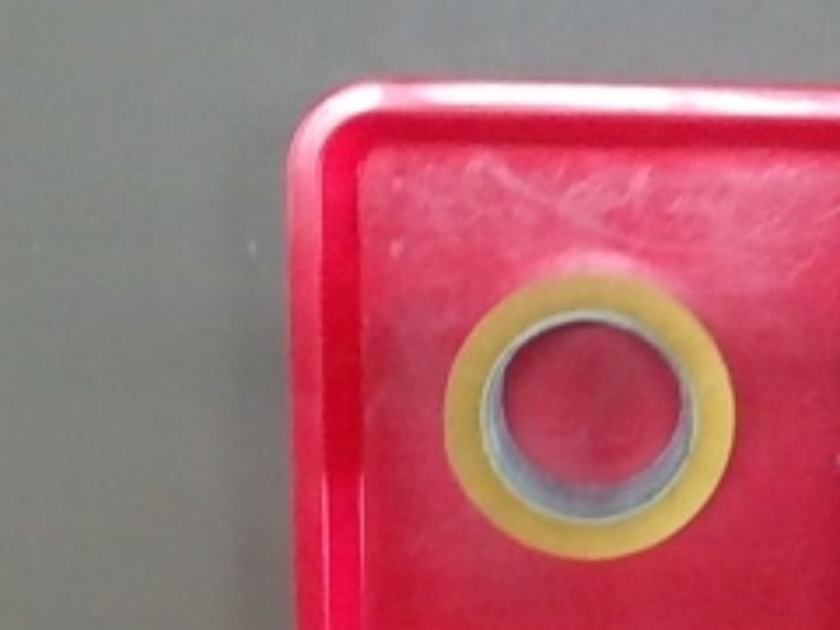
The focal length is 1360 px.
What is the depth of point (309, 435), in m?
0.547
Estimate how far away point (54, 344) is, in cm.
57.8
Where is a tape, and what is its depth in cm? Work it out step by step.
Location: (572, 519)
Edges: (446, 416), (733, 416)
Apparent size = 733 − 446 = 287 px
True size ≈ 11.1 cm
Distance = focal length × true size ÷ apparent size = 1360 × 11.1 ÷ 287 = 52.6 cm
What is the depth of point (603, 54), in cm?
54.2
